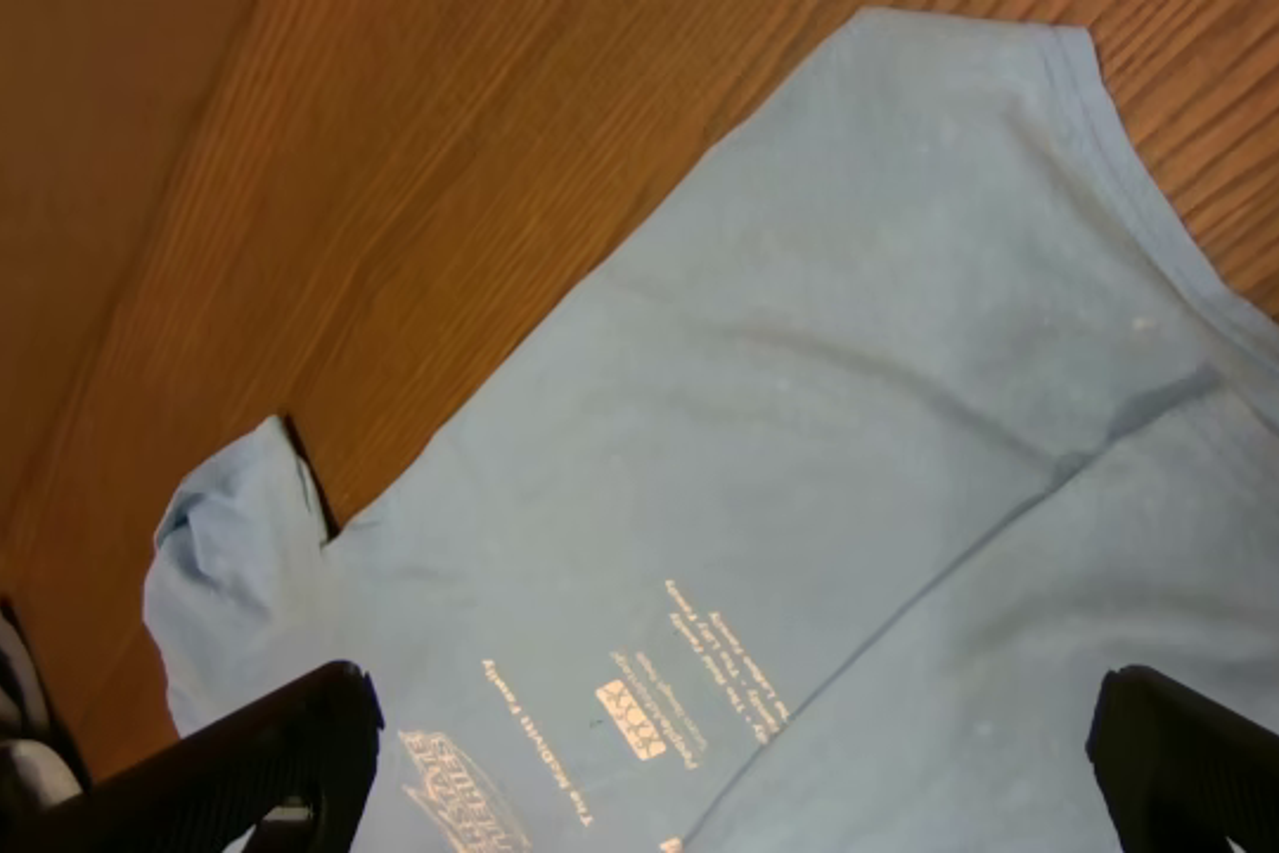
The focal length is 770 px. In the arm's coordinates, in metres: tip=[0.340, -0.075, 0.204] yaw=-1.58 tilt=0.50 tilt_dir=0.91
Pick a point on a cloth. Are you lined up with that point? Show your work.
Cloth: pixel (901, 460)
Going straight down, the gripper lands at: (961, 447)
Error right in the picture ≈ -0.023 m
Error up in the picture ≈ -0.007 m
Picture right, in the arm's axes = (cos(yaw), sin(yaw)) = (cos(-1.58), sin(-1.58)) = (-0.009, -1.000)
Picture up, in the arm's axes = (-sin(yaw), cos(yaw)) = (1.000, -0.009)
Move = error right × picture right + error up × picture up = -0.023 × (-0.009, -1.000) + (-0.007) × (1.000, -0.009) = (-0.007, 0.023) m
Goal = tip + move = (0.340, -0.075) + (-0.007, 0.023) = (0.333, -0.052) m
Length of the move = √((-0.007)² + 0.023²) = 0.024 m
Lined up (within 0.02 m)? 0.024 ≥ 0.02, so no
